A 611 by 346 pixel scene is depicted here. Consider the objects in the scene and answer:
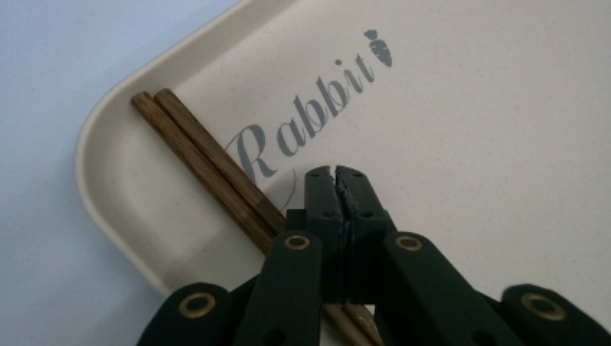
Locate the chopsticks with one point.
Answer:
(209, 162)

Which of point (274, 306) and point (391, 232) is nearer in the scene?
point (274, 306)

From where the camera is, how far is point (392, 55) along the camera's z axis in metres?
0.141

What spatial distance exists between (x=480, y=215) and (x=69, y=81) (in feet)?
0.551

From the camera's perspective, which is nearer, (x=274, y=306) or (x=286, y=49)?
(x=274, y=306)

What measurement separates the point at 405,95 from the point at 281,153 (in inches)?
2.39

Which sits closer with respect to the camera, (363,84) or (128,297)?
(128,297)

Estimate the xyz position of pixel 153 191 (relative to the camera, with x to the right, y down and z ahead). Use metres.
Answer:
(-0.053, 0.007, 0.108)

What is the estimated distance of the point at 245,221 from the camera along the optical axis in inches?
4.19

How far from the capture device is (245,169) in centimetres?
11.5

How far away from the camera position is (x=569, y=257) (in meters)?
0.123

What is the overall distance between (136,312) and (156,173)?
4.5cm

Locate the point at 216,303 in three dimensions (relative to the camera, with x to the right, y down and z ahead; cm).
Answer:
(-1.6, 2.4, 5.7)

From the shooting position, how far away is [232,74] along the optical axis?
4.99 inches

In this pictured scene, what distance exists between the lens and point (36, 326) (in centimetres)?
9.4

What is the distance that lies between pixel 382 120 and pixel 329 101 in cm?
2.4

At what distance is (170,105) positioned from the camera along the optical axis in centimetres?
11.5

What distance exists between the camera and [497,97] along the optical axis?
14.2cm
